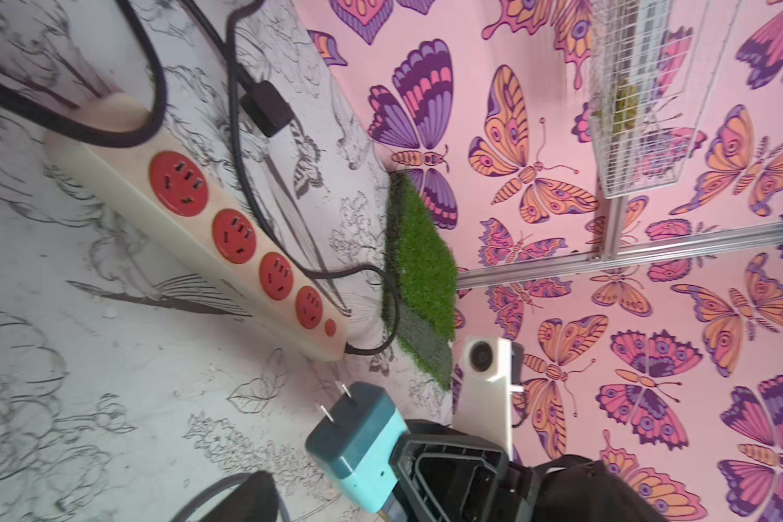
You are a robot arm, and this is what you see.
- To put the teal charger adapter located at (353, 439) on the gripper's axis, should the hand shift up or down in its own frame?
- down
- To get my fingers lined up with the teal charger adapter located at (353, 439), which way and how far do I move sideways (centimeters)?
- 3.9 cm left
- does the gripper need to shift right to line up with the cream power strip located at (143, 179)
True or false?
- false
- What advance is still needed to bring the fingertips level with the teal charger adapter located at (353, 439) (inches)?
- 2.0 in
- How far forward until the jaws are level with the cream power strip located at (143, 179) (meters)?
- 0.141 m
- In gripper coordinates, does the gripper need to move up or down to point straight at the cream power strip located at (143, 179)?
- up
